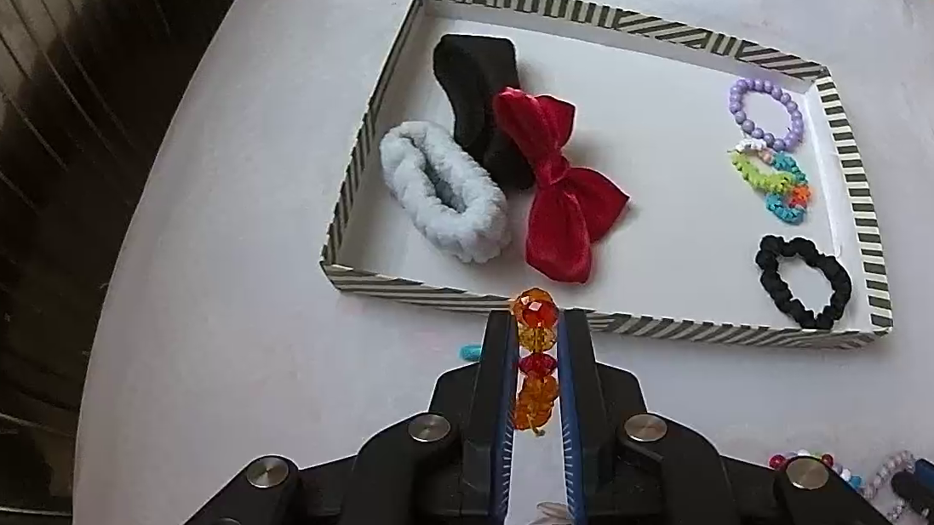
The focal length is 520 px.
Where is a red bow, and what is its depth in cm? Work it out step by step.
Pixel: (579, 202)
Endpoints: (548, 96), (587, 278)
Apparent span = √((587 − 548)² + (278 − 96)²) = 186 px
Real span ≈ 10.7 cm
Distance from the camera = focal length × real span / apparent span = 520 × 10.7 / 186 = 29.9 cm
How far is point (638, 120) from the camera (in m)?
0.357
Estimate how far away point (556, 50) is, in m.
0.379
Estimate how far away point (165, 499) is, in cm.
18.4
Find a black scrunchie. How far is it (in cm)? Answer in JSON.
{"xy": [777, 248], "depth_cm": 30.5}
